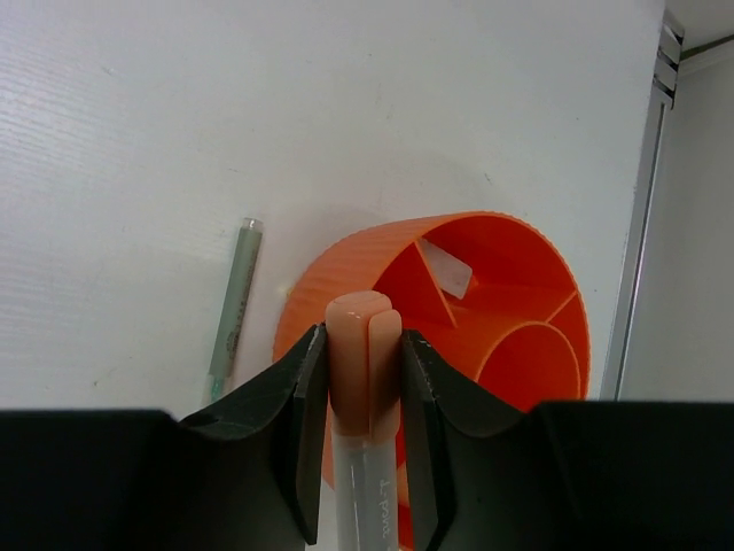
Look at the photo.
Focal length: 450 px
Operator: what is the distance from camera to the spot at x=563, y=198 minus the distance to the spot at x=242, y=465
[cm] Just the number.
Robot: 31.2
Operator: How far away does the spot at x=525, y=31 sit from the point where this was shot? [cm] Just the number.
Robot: 33.4
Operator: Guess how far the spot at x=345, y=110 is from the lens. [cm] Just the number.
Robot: 26.2
